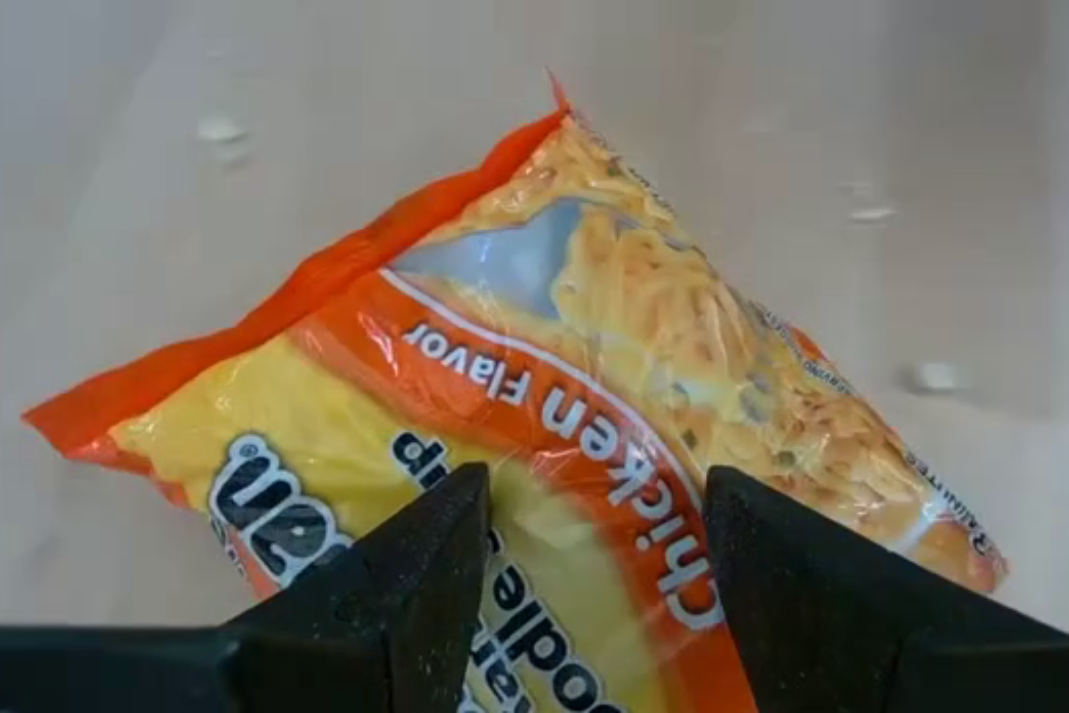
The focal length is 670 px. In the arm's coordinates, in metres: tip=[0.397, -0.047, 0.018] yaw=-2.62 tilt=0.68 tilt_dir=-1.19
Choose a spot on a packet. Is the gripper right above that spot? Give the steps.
Packet: pixel (515, 330)
Where the gripper would land: (593, 491)
Error right in the image: about -0.013 m
Error up in the image: about 0.027 m
Image right, in the arm's axes = (cos(yaw), sin(yaw)) = (cos(-2.62), sin(-2.62)) = (-0.867, -0.498)
Image up, in the arm's axes = (-sin(yaw), cos(yaw)) = (0.498, -0.867)
Move = error right * image right + error up * image up = -0.013 * (-0.867, -0.498) + 0.027 * (0.498, -0.867) = (0.025, -0.017) m
New position = tip + move = (0.397, -0.047) + (0.025, -0.017) = (0.422, -0.064) m
Distance to move = sqrt(0.025^2 + (-0.017)^2) = 0.030 m
Lined up (within 0.02 m)? 0.030 >= 0.02, so no
